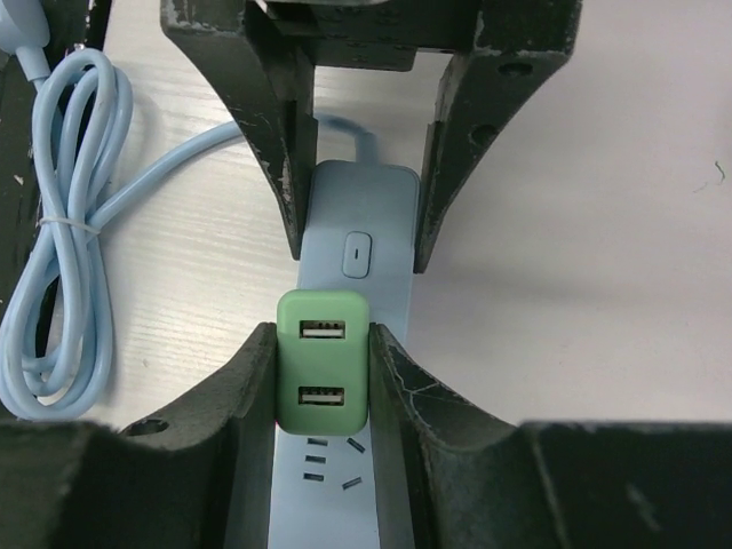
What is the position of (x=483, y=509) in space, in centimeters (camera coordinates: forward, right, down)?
(4.8, 1.1, 2.3)

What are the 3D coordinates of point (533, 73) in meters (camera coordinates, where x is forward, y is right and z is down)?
(0.113, 0.037, -0.045)

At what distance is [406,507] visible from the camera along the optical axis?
7.0 cm

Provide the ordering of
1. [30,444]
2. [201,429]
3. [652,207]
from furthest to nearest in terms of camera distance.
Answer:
[652,207] → [201,429] → [30,444]

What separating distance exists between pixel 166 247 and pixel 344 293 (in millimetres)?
139

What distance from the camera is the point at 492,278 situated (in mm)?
239

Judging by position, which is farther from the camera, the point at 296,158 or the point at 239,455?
the point at 296,158

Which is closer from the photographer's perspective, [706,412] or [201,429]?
[201,429]

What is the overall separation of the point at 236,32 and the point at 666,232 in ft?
0.712

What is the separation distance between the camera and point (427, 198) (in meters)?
0.173

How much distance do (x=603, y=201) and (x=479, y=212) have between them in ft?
0.189

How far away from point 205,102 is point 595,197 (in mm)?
194

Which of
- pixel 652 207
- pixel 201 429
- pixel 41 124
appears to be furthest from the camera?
pixel 652 207

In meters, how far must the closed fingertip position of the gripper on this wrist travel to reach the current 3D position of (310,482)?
0.066

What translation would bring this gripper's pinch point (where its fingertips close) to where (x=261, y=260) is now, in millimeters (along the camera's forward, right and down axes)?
(89, -38, -24)

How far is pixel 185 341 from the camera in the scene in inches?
9.29

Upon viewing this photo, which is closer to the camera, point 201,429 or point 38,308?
point 201,429

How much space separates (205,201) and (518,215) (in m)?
0.151

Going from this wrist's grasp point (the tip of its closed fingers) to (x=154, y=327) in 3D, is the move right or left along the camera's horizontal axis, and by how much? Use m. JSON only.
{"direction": "left", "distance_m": 0.091}

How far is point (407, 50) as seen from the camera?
0.154m

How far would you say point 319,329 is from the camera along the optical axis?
0.133 meters

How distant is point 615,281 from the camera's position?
0.240m

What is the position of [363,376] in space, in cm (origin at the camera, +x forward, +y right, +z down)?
(13.3, -0.1, 2.7)

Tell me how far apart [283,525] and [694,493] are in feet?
0.571

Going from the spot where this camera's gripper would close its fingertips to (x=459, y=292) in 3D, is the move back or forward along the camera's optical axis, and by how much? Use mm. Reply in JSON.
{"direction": "forward", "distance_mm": 90}

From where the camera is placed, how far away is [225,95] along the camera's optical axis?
13.6 centimetres

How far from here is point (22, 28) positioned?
21.5 centimetres
